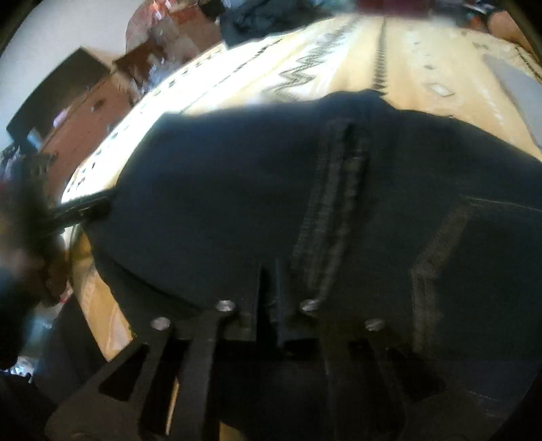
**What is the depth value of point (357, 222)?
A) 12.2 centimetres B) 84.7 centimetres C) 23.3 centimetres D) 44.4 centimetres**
A) 12.2 centimetres

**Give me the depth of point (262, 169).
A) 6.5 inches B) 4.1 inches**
A) 6.5 inches

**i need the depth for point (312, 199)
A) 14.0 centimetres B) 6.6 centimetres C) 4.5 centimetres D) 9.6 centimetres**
A) 14.0 centimetres

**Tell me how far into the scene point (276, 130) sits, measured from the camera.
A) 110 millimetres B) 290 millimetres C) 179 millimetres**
C) 179 millimetres

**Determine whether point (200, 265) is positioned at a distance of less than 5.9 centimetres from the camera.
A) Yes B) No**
B) No

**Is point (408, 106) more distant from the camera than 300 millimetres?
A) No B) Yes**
A) No

